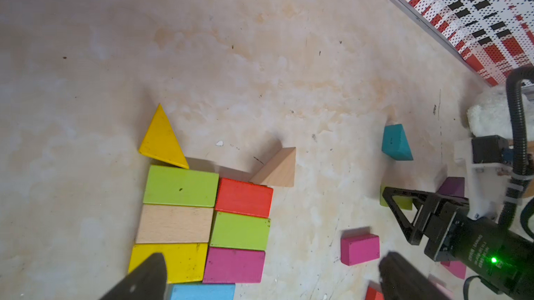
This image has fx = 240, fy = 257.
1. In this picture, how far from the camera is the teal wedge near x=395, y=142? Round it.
Approx. 14 inches
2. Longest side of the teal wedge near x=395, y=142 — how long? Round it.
Approx. 2 inches
